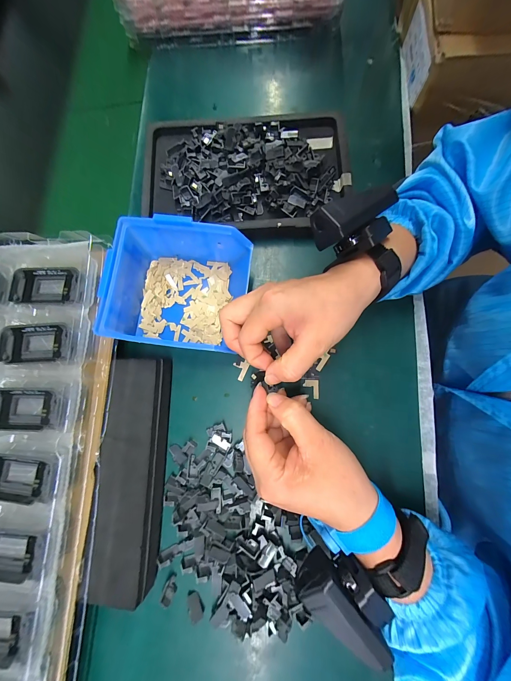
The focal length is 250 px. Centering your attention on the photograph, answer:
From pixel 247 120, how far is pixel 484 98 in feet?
0.936

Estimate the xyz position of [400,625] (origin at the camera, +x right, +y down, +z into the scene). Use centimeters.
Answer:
(10.4, 20.4, 18.0)

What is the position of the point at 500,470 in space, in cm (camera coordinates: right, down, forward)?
(19.3, 10.3, 19.8)

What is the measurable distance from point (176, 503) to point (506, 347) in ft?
1.063

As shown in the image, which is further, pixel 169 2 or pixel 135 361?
pixel 169 2

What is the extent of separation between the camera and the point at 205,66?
376 mm

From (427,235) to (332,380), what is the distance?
0.524ft

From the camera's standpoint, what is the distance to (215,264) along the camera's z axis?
0.989 ft

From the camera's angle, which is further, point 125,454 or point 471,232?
point 125,454

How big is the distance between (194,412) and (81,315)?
14.9cm

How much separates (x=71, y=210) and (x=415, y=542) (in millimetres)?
677

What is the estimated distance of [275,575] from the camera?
24.3 centimetres

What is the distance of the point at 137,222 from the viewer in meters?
0.246

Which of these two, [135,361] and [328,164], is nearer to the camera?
[135,361]

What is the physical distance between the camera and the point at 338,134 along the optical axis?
1.018 feet

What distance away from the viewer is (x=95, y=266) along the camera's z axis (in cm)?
24.9

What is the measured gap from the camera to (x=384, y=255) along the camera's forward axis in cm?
20.4

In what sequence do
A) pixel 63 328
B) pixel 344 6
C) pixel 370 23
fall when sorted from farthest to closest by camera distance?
pixel 370 23 → pixel 344 6 → pixel 63 328

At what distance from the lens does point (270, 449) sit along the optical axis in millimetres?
184

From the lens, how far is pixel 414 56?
0.315 m

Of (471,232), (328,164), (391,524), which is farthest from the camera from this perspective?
(328,164)

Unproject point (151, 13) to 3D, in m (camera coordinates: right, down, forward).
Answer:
(-0.132, -0.414, 0.318)

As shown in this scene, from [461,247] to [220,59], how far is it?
433mm
